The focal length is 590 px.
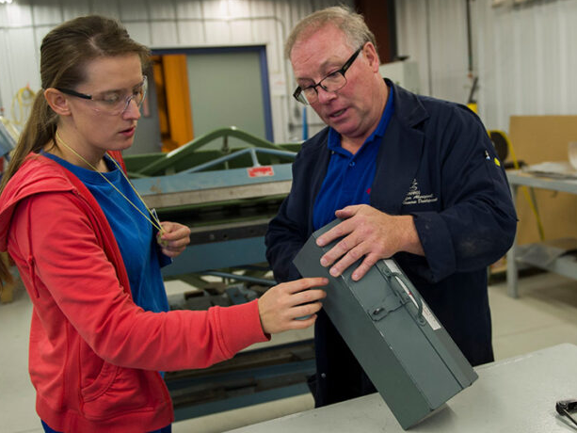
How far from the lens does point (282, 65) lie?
746 centimetres

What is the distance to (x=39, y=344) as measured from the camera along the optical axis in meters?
1.21

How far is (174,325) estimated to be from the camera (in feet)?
3.36

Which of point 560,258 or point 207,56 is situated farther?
point 207,56

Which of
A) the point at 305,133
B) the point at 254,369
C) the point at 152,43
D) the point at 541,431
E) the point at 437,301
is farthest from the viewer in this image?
the point at 152,43

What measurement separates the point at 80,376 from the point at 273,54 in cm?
668

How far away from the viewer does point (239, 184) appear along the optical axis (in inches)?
92.7

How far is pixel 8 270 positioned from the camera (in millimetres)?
1365

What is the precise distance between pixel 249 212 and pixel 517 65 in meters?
3.16

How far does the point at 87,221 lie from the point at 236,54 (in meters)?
6.65

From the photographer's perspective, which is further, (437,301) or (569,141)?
(569,141)

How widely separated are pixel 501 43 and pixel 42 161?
4617 millimetres

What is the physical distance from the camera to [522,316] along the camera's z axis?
3.54 metres

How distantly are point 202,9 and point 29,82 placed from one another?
2103 mm

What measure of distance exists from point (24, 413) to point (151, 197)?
1520 millimetres

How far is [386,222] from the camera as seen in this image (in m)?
1.06

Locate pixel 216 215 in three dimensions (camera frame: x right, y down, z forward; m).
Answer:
(-0.32, -0.01, 2.66)

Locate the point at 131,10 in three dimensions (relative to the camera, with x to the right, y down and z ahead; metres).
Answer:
(-1.79, -2.36, 6.92)

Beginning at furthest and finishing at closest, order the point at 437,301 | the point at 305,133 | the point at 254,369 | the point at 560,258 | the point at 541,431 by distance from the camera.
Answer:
the point at 305,133, the point at 560,258, the point at 254,369, the point at 437,301, the point at 541,431

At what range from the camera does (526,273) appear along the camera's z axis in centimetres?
434

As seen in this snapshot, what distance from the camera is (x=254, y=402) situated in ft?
7.95

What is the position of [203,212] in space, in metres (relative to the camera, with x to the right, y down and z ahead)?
(-0.37, -0.02, 2.65)

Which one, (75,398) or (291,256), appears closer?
(75,398)
